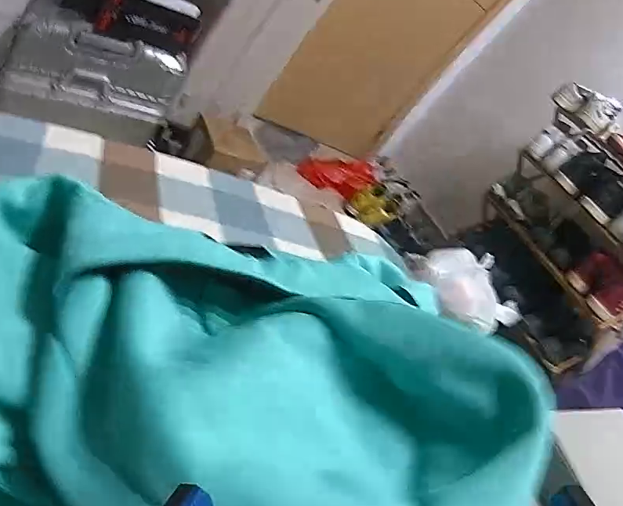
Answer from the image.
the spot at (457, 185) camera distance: 6.8 ft
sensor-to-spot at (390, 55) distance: 6.8 ft
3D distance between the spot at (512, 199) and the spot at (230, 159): 3.0 ft
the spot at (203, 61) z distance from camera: 4.3 ft
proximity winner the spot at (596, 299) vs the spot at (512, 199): the spot at (596, 299)
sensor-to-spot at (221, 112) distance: 4.8 ft
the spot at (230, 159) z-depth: 4.2 ft
